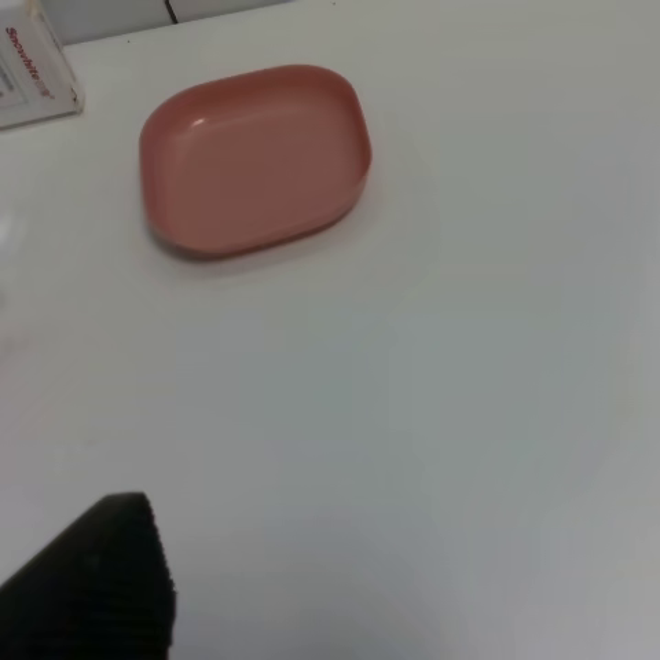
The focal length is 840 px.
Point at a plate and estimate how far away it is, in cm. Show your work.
Pixel: (255, 157)
Opposite edges: (142, 189), (367, 132)
Apparent size = sqrt((367 - 142)^2 + (189 - 132)^2) = 232 px
True size: about 12.5 cm
Distance from the camera = focal length * true size / apparent size = 840 * 12.5 / 232 = 45.3 cm
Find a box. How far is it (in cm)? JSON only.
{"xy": [33, 63], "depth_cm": 47.8}
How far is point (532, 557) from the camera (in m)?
0.32
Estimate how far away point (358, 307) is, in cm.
40.2
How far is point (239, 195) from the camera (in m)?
0.46
